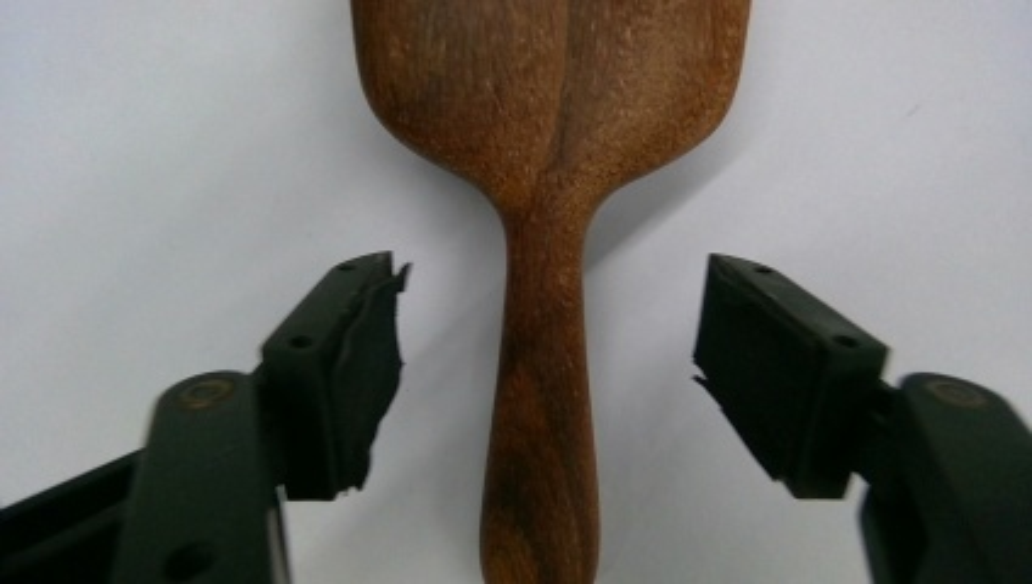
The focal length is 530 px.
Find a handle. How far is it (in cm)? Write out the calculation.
Location: (539, 519)
Edge pixels: (497, 396), (587, 396)
Size in pixels = 587 − 497 = 90 px
True size ≈ 2.1 cm
Distance = focal length × true size / size in pixels = 530 × 2.1 / 90 = 12.4 cm
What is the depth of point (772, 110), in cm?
14.2
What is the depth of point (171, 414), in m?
0.064
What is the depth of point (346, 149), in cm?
14.3
